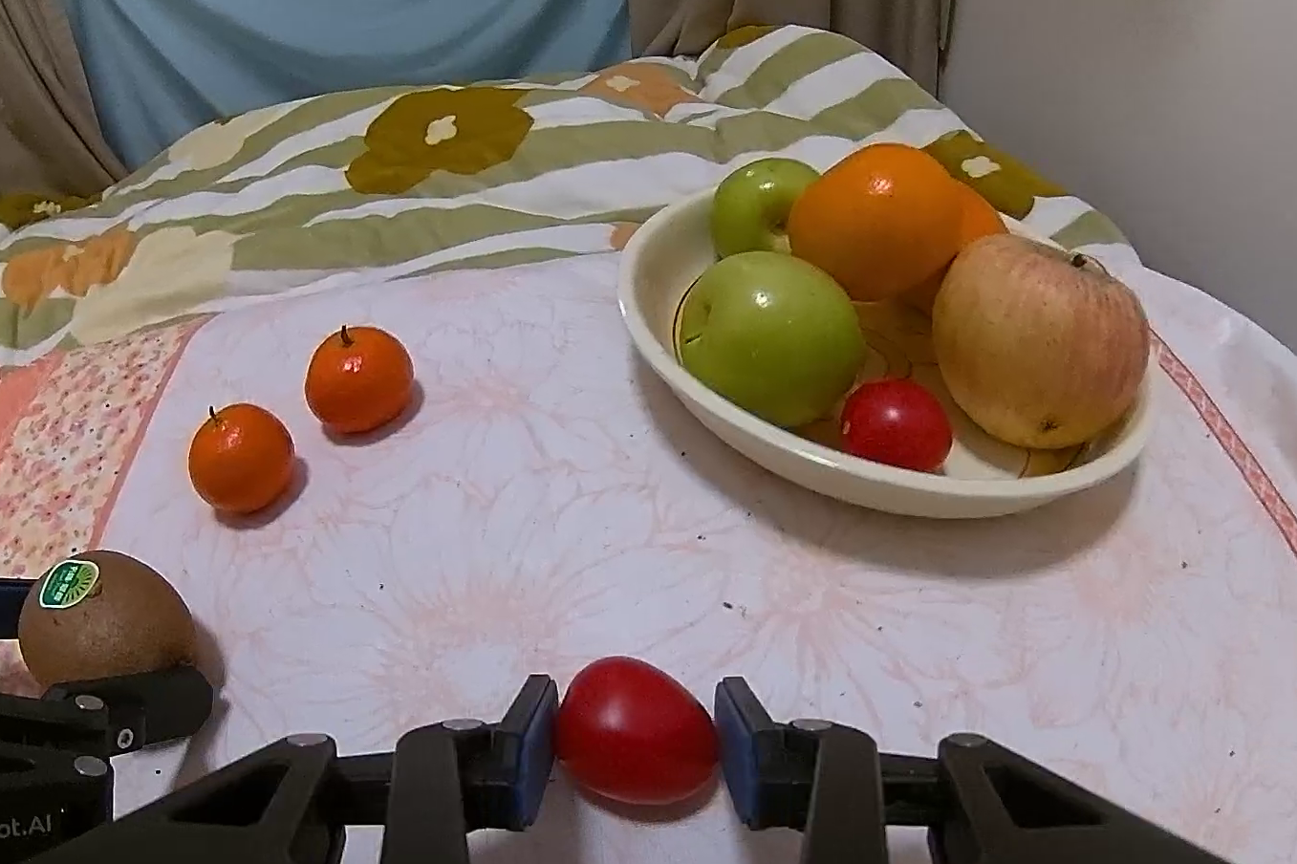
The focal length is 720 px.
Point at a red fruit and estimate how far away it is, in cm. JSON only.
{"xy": [633, 737], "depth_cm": 12.7}
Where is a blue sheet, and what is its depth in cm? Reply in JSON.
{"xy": [187, 30], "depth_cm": 97.8}
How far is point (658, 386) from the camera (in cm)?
24.6
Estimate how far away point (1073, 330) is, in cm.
16.5
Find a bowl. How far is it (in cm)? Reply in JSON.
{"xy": [898, 327], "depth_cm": 22.3}
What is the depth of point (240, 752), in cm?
16.4
